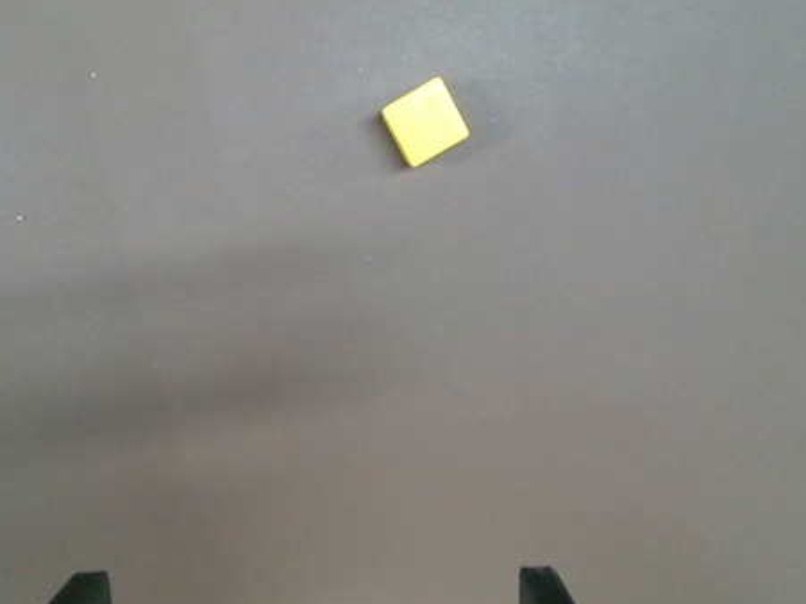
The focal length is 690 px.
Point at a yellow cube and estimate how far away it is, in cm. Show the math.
Pixel: (426, 124)
Edge pixels: (395, 139), (454, 105)
Size in the image = √((454 - 395)² + (139 - 105)²) = 68 px
Real size ≈ 5.1 cm
Distance = focal length × real size / size in the image = 690 × 5.1 / 68 = 51.7 cm
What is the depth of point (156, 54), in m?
0.549
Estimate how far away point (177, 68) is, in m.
0.552
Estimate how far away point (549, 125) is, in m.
0.562
